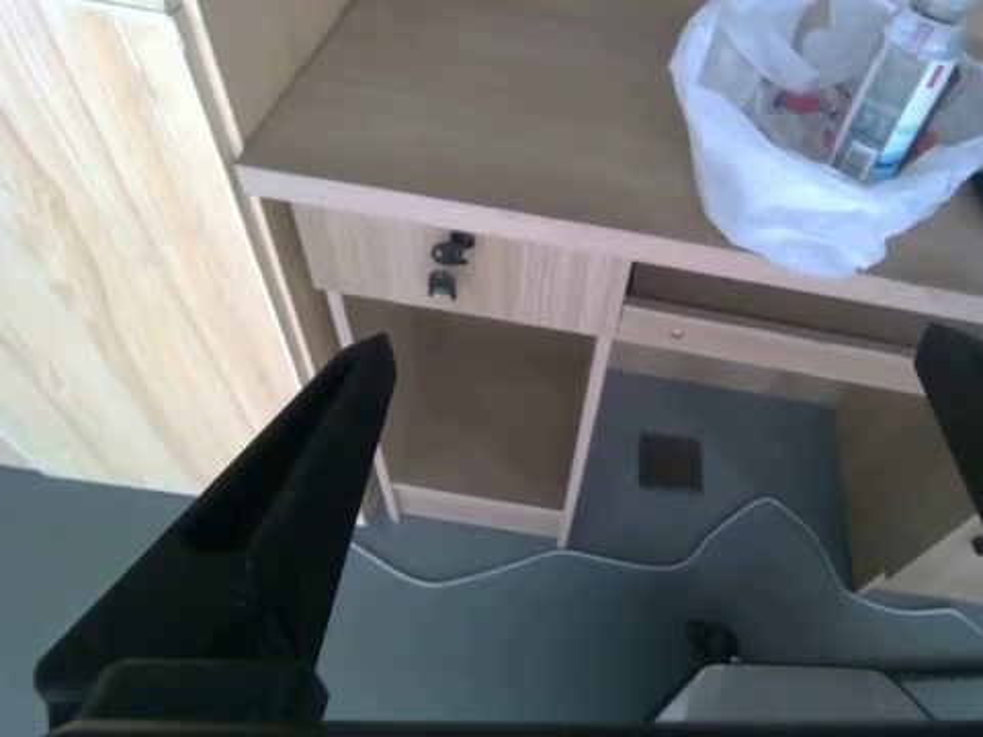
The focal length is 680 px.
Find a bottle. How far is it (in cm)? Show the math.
Location: (910, 72)
Endpoints: (869, 69), (936, 100)
Size in pixels = sqrt((936 - 869)^2 + (100 - 69)^2) = 74 px
Real size: about 5.3 cm
Depth = focal length * real size / size in pixels = 680 * 5.3 / 74 = 48.7 cm
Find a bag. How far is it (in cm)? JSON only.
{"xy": [791, 211], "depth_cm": 52.1}
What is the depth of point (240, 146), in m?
0.54
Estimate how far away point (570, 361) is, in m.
1.17
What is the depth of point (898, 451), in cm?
106.3
